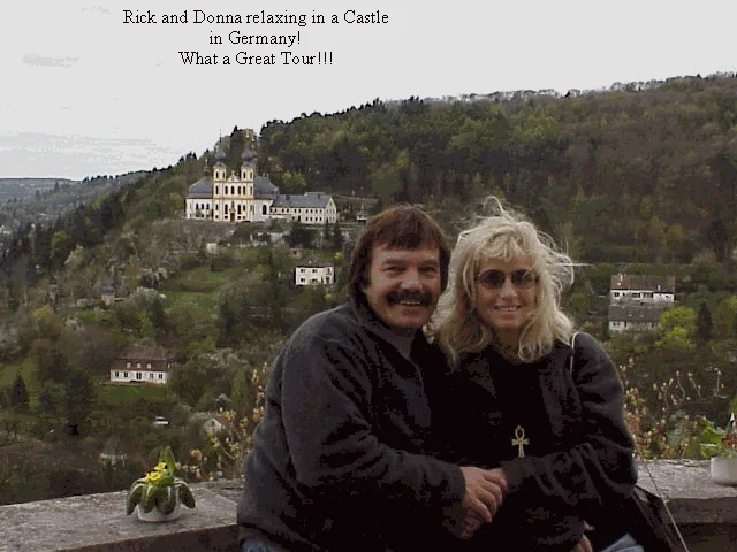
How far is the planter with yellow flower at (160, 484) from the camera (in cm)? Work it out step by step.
Edges: (126, 514), (188, 484)
Actual size ~ 12.7 cm
Size in the image = sqrt((188 - 126)**2 + (514 - 484)**2) = 69 px
Focal length ~ 930 px
Depth = focal length * actual size / size in the image = 930 * 12.7 / 69 = 171.2 cm
